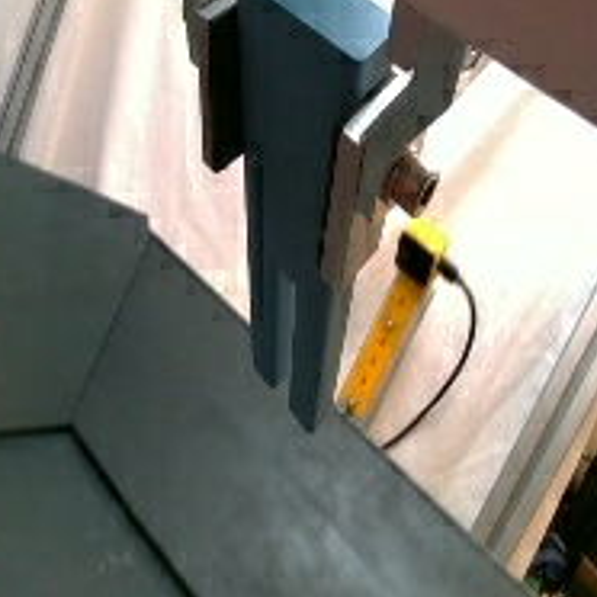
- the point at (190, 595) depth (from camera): 43.0 centimeters
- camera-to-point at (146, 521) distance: 45.7 centimeters
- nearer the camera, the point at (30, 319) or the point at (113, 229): the point at (30, 319)
